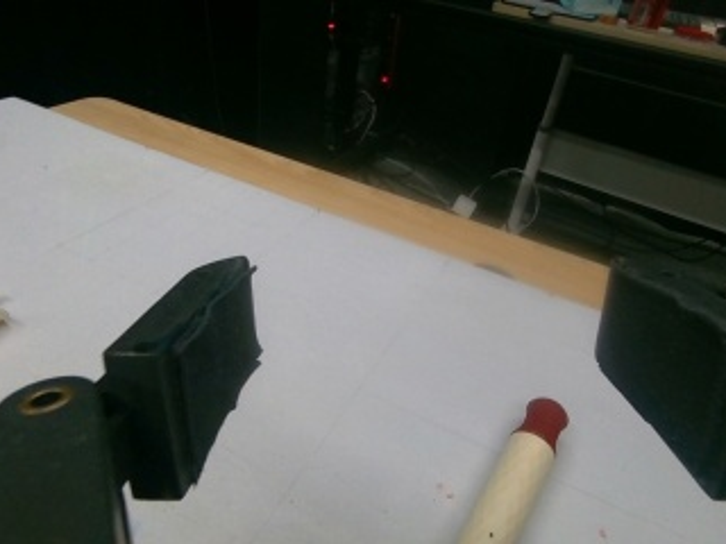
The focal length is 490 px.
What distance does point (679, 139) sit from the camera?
1314mm

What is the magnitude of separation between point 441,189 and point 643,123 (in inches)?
28.59

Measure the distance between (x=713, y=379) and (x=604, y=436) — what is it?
21.7cm

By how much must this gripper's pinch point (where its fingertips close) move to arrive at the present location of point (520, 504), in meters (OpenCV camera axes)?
(0.053, 0.091, 0.095)

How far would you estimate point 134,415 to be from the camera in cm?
6.9

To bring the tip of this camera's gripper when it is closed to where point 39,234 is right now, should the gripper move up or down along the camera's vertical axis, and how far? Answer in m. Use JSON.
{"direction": "up", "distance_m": 0.035}

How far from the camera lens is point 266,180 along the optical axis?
0.490 m

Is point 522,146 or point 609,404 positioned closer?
point 609,404

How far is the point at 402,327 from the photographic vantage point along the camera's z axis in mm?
315

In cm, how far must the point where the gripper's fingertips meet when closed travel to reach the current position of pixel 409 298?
22.8

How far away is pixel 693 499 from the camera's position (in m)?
0.233

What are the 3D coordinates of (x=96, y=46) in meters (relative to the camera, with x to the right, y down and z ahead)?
(-0.607, -0.516, 1.148)

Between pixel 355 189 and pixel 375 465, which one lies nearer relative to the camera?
pixel 375 465

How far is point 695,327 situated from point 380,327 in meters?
0.244

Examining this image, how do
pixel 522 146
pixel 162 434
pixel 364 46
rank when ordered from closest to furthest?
pixel 162 434 < pixel 522 146 < pixel 364 46

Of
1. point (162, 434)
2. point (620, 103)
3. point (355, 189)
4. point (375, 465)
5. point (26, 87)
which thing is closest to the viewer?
point (162, 434)

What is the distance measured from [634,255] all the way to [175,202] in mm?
1650

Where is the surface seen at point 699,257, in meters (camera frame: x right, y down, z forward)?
(1.170, -0.051, 1.644)

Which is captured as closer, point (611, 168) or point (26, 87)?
point (26, 87)

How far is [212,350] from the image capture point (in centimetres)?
8.1

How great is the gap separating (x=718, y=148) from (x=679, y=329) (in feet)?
5.057

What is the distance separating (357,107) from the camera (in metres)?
1.828

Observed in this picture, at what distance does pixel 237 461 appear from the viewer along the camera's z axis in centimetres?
23.4

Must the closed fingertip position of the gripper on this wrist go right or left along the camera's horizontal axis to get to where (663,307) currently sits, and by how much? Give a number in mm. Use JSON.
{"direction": "right", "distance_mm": 37}

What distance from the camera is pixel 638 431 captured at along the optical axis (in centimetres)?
26.3

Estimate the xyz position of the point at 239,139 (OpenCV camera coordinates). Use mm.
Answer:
(-378, -409, 1536)

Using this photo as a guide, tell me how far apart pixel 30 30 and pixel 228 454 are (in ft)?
3.792
